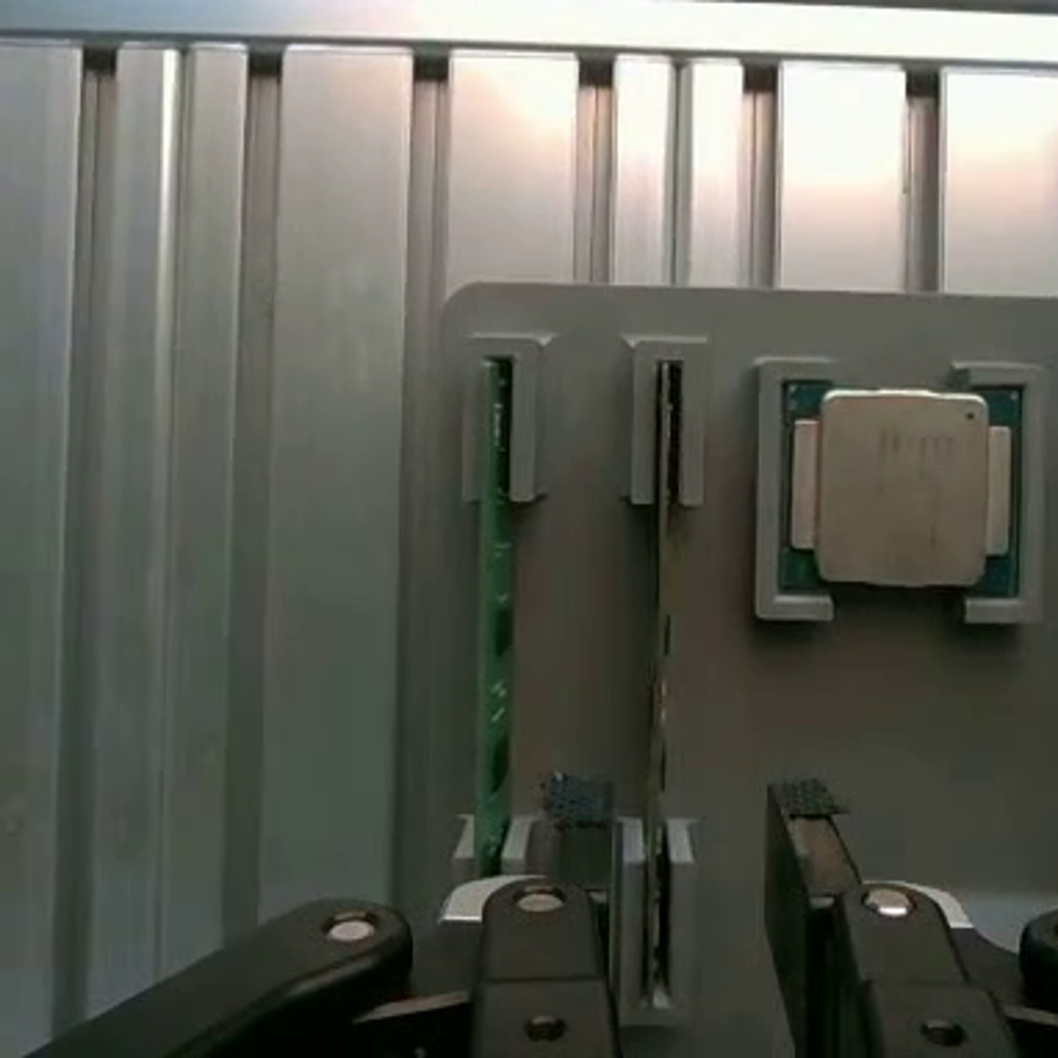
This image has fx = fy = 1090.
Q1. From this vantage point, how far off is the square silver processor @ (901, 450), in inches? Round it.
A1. 10 in

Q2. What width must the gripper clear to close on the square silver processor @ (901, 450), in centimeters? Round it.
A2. 4 cm

